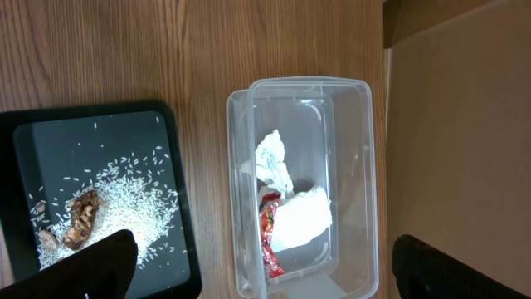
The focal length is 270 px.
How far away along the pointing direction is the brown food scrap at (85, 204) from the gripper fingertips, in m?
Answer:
approx. 0.187 m
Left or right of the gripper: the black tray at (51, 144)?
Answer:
left
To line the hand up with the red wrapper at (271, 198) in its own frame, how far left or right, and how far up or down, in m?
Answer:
right 0.007 m, down 0.156 m
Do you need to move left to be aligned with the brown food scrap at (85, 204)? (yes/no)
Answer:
yes
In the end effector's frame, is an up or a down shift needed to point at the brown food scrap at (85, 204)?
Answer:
down
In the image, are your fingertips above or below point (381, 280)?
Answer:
above
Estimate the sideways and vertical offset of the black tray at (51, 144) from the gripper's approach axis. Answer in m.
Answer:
left 0.258 m, down 0.062 m
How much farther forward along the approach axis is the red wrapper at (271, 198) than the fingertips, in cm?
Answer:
approx. 24.0 cm
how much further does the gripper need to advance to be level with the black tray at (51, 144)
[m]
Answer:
approx. 0.217 m
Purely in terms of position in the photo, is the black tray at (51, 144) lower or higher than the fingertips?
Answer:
higher
